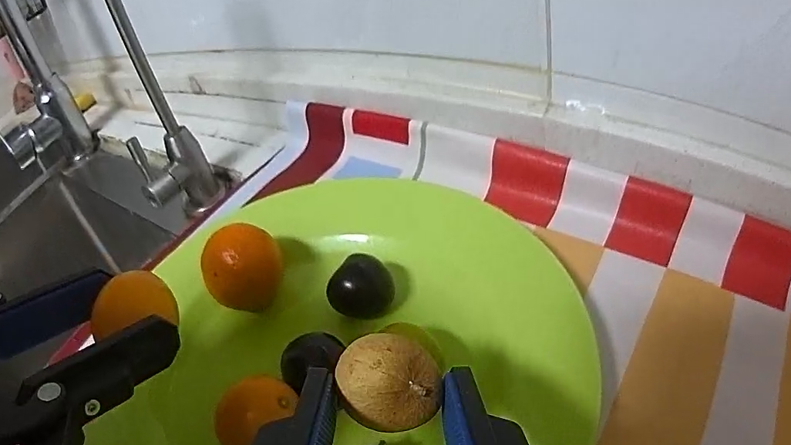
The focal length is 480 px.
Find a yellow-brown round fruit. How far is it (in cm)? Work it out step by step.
Pixel: (388, 379)
Edge pixels: (336, 382), (439, 382)
Size in the image = 439 - 336 = 103 px
True size ≈ 2.5 cm
Distance from the camera = focal length · true size / size in the image = 480 · 2.5 / 103 = 11.7 cm
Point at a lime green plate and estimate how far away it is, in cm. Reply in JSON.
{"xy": [503, 309], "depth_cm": 18.6}
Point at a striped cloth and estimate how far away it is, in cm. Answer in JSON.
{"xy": [782, 379], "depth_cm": 14.5}
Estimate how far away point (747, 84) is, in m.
0.159
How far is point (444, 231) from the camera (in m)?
0.219
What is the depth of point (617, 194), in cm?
21.5
